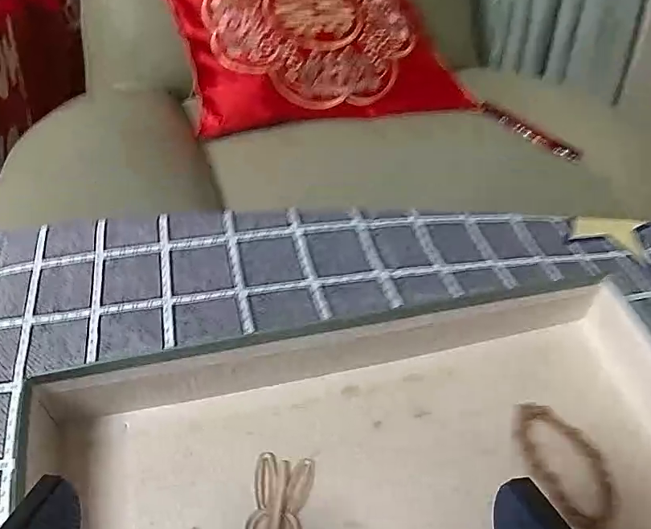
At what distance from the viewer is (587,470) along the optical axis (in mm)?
191

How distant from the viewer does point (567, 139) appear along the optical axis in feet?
2.19

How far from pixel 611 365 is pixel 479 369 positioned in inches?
3.39

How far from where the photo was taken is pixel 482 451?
19.6cm

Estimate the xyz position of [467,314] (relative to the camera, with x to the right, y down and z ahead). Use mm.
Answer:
(67, 22, 226)

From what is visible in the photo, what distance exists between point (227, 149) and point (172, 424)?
1.532 feet

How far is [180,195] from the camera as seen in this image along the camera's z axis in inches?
17.81

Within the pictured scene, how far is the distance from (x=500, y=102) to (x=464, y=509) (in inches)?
28.42

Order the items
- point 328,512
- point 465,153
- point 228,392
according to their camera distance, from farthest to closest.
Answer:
point 465,153 > point 228,392 > point 328,512

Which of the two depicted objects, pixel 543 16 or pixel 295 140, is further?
pixel 543 16

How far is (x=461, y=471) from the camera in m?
0.19

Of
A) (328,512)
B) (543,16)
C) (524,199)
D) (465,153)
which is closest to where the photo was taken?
(328,512)

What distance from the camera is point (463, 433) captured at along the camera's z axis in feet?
0.66

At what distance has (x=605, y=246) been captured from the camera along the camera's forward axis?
33.6 centimetres

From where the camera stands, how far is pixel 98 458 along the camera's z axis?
17.5 centimetres

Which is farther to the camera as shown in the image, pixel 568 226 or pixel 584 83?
pixel 584 83

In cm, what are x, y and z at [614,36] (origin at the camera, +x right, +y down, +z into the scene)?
(56.9, -46.7, 78.5)

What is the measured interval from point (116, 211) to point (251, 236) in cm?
16.5

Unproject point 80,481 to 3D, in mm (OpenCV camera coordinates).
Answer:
(-97, 84, 166)

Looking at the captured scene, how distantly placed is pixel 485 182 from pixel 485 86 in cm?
36.9

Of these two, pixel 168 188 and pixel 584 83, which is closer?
pixel 168 188

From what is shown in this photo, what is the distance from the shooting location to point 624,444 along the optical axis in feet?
0.67

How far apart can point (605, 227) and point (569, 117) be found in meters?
0.45
